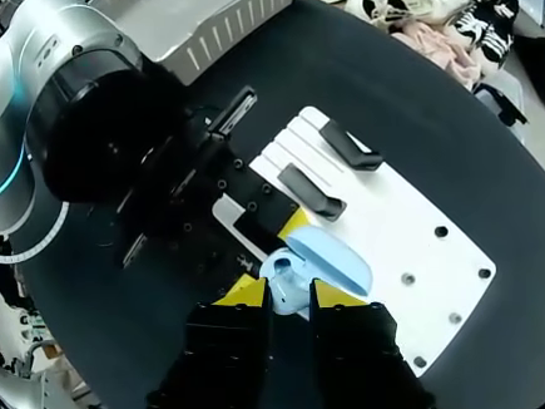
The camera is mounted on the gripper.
Q: how far is the point at 109,249 from the point at 511,241 in real life
(in mm) Roughly is fine. Format: JSON
A: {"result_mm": 507}
Q: the depth at the point at 511,241, in mm? Roughly is fine. Format: JSON
A: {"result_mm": 227}
Q: Can you measure the point at 333,154 to the point at 493,149, in mm? Roughly is fine. Format: JSON
A: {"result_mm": 221}
Q: Compute the depth of the point at 109,249 in camera coordinates. (in mm) Roughly is fine. Format: JSON
A: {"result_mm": 290}
Q: For this image, determine the depth of the point at 493,149. (in mm) Roughly is fine. Format: JSON
A: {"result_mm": 248}
Q: How far off is the point at 189,49 from whoever took this picture, in mm? Roughly is fine. Format: JSON
A: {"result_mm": 258}
Q: Any idea how far the point at 189,49 is from the point at 83,69, in mm? Roughly is fine. Format: JSON
A: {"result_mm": 226}
Q: how far away is the point at 328,163 from the camera in this shot
(in mm) Roughly is fine. Format: JSON
A: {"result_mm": 265}
